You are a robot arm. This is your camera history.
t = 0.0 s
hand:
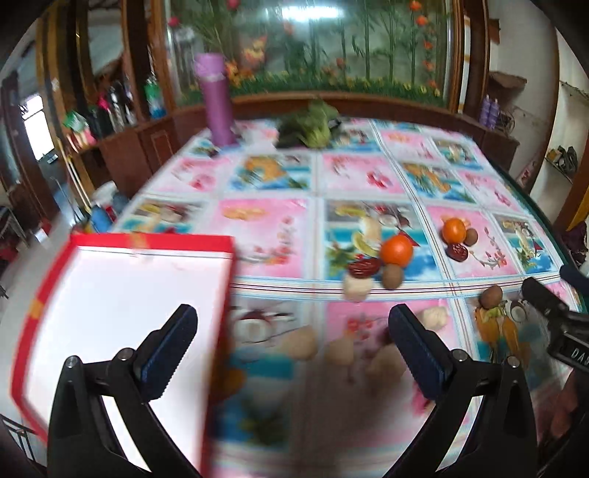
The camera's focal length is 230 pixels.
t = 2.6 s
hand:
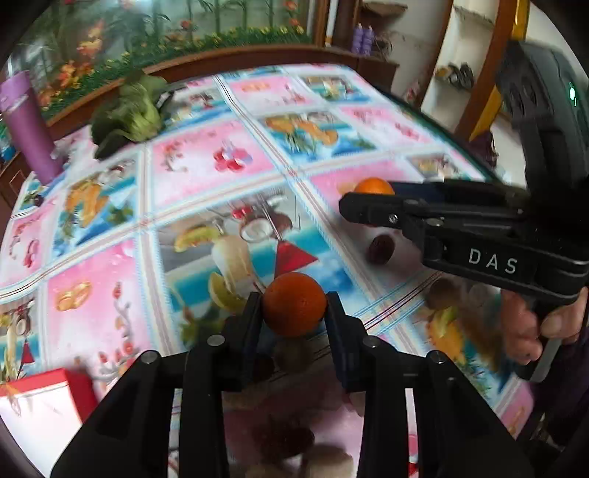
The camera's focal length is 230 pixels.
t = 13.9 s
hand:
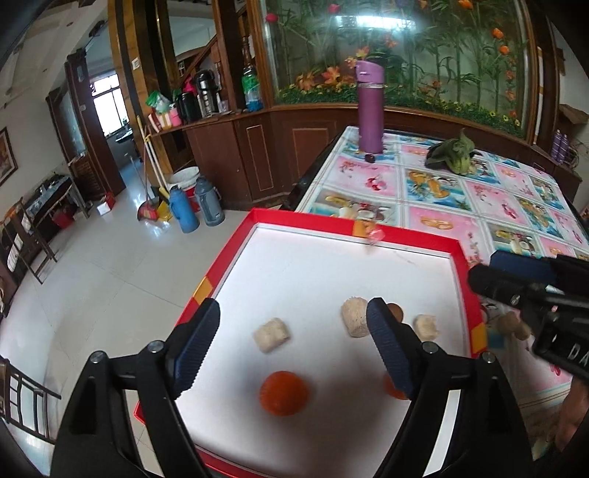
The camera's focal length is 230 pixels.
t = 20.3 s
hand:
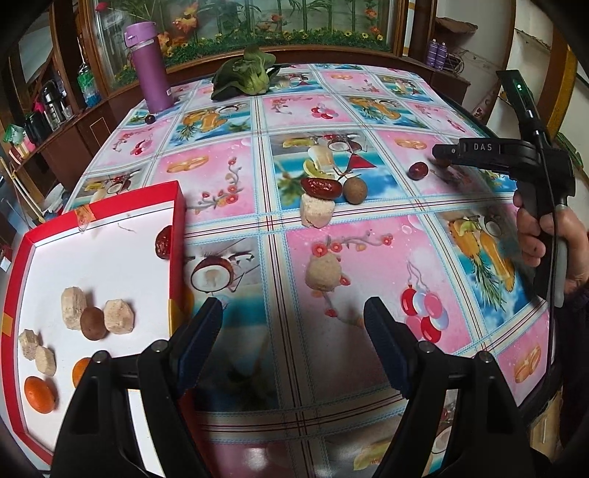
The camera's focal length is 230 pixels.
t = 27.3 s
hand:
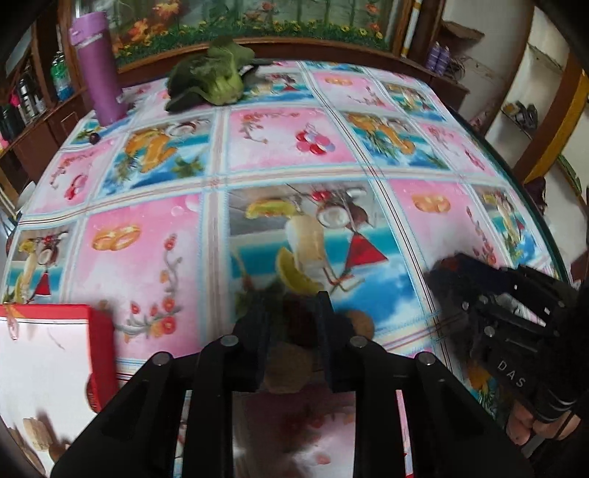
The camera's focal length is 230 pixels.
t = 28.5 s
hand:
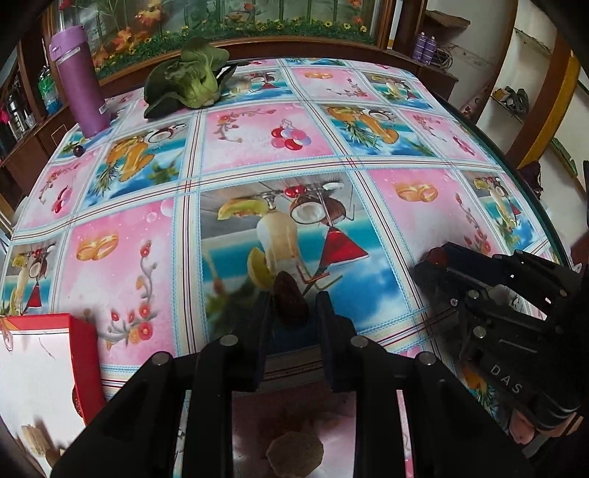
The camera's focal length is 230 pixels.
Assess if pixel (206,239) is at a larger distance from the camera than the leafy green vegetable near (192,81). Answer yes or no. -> no
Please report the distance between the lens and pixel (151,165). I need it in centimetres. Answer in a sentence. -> The range from the camera to pixel (151,165) is 18.7 cm.
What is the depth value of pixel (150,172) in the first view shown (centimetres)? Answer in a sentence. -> Pixel (150,172) in the first view shown is at a depth of 122.9 cm.
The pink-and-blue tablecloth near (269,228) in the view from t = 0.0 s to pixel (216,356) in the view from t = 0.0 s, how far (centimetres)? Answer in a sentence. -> In the real scene, the pink-and-blue tablecloth near (269,228) in the view from t = 0.0 s and pixel (216,356) in the view from t = 0.0 s are separated by 15.7 cm, point to point.
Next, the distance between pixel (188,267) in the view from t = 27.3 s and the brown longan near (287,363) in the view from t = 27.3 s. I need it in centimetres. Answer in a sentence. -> distance from pixel (188,267) in the view from t = 27.3 s to the brown longan near (287,363) in the view from t = 27.3 s is roughly 8.9 cm
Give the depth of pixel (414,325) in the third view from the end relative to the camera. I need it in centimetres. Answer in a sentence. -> Pixel (414,325) in the third view from the end sits 13.2 cm from the camera.
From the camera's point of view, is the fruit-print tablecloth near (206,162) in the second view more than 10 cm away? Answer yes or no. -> yes
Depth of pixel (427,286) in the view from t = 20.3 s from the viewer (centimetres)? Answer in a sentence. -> Looking through the camera, pixel (427,286) in the view from t = 20.3 s is about 14.8 cm away.
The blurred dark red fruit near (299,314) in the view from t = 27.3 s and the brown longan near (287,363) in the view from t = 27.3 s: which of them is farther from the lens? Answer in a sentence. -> Between the blurred dark red fruit near (299,314) in the view from t = 27.3 s and the brown longan near (287,363) in the view from t = 27.3 s, the greater distance from the camera belongs to the blurred dark red fruit.
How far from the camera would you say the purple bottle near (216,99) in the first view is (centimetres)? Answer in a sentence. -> The distance from the camera to the purple bottle near (216,99) in the first view comes out to 38.9 cm.
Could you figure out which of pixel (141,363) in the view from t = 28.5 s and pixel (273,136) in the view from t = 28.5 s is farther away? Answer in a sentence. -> Comparing pixel (141,363) in the view from t = 28.5 s with pixel (273,136) in the view from t = 28.5 s, the object at greater depth is pixel (273,136) in the view from t = 28.5 s.
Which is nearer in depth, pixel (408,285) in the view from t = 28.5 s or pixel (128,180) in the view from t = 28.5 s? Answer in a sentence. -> Comparing how far pixel (408,285) in the view from t = 28.5 s and pixel (128,180) in the view from t = 28.5 s are from the camera, the nearer is pixel (408,285) in the view from t = 28.5 s.
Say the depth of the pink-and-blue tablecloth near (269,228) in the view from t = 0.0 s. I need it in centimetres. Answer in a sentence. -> Seen from the camera, the pink-and-blue tablecloth near (269,228) in the view from t = 0.0 s lies at a depth of 26.0 cm.
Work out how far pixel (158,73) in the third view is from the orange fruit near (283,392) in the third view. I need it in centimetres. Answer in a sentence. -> Measured in 3D, the distance from pixel (158,73) in the third view to the orange fruit near (283,392) in the third view is 218.4 cm.
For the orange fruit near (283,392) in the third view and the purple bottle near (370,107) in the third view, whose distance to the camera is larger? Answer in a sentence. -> Between the orange fruit near (283,392) in the third view and the purple bottle near (370,107) in the third view, the greater distance from the camera belongs to the purple bottle.
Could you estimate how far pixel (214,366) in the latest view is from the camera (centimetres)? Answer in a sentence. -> The range from the camera to pixel (214,366) in the latest view is 6.3 cm.
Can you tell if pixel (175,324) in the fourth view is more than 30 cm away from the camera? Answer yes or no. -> no
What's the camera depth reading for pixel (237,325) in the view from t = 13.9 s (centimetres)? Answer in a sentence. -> The range from the camera to pixel (237,325) in the view from t = 13.9 s is 19.3 cm.
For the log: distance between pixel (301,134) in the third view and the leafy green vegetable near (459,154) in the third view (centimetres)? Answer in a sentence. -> Going straight from pixel (301,134) in the third view to the leafy green vegetable near (459,154) in the third view covers 111.6 cm.
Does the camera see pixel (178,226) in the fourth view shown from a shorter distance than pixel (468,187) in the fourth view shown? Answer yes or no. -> yes
